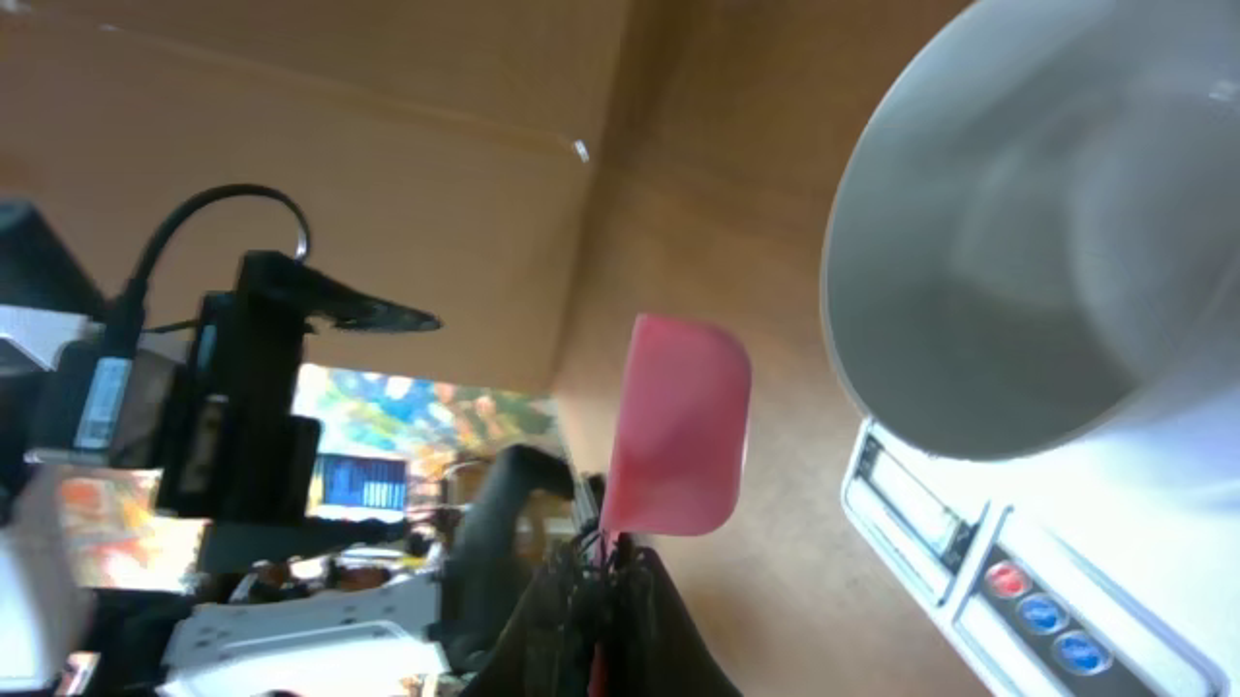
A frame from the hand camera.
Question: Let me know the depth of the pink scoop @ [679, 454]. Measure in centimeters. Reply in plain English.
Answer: From the viewpoint of this photo, the pink scoop @ [679, 454] is 10.3 centimeters away.

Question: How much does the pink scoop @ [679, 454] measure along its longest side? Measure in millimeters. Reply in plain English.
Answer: The real-world length of the pink scoop @ [679, 454] comes to approximately 36 millimeters.

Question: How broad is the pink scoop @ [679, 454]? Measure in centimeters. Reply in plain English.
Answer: The pink scoop @ [679, 454] is approximately 2.2 centimeters in width.

